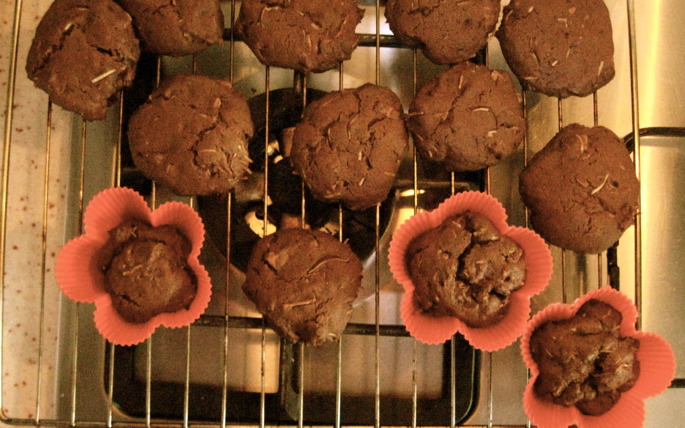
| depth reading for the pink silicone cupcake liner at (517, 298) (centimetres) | 27.1 |
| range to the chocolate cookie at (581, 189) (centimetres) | 27.4 |
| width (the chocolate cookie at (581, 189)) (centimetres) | 6.0 |
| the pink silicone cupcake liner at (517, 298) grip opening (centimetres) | 7.1 |
